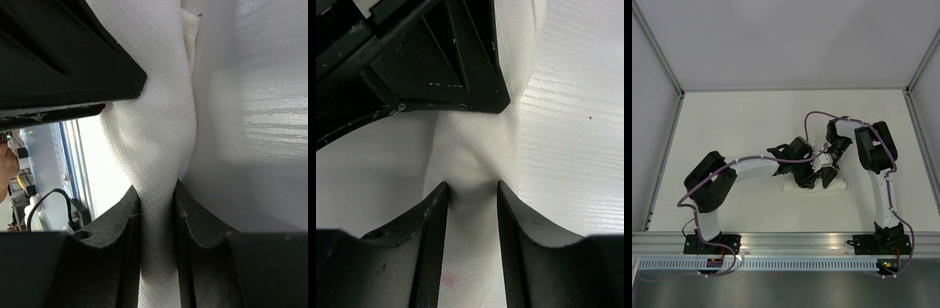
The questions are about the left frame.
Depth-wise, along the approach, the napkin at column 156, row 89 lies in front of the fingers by 0.014m.
